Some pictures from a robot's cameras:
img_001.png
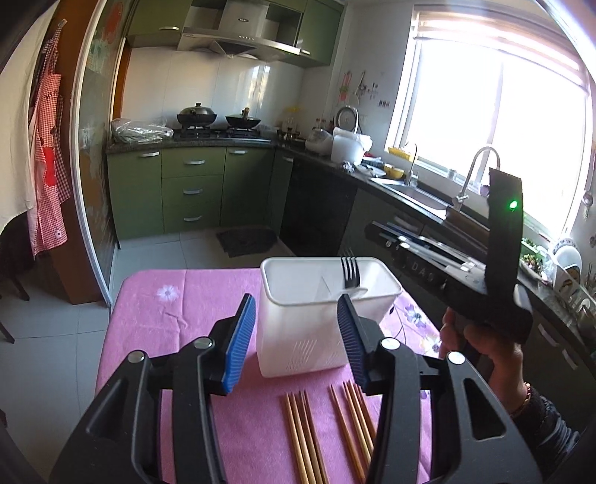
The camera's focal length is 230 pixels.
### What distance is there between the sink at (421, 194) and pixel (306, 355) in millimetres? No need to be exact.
Around 1271 mm.

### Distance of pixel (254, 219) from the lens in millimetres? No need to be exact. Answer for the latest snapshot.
Roughly 1983 mm from the viewpoint.

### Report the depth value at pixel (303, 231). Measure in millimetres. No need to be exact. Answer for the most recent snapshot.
About 1575 mm from the camera.

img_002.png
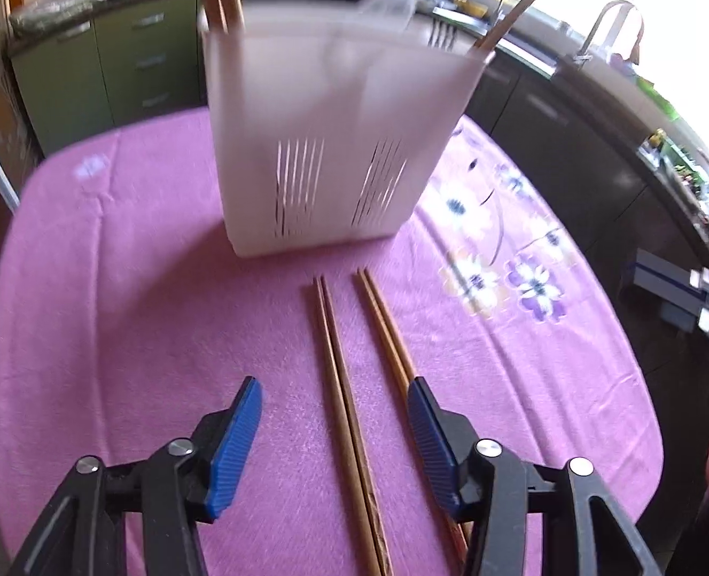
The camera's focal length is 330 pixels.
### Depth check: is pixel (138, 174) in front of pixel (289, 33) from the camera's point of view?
No.

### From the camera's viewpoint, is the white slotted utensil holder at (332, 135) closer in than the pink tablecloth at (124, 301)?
Yes.

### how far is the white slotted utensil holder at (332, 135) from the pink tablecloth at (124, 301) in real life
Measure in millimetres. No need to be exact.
approx 172 mm

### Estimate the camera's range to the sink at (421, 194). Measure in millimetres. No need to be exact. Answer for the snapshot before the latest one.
It's about 1192 mm away.

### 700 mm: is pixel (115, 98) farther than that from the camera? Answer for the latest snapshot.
Yes.

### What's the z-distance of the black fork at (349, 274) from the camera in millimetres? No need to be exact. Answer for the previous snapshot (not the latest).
The black fork at (349, 274) sits about 253 mm away.

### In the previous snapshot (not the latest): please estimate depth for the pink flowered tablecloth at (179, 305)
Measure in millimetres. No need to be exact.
The pink flowered tablecloth at (179, 305) sits about 336 mm away.

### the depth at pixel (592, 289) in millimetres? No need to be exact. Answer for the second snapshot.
Roughly 296 mm from the viewpoint.

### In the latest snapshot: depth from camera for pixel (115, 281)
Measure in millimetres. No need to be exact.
I'd say 190 mm.

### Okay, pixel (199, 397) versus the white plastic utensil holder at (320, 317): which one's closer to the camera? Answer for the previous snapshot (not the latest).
Pixel (199, 397), it seems.

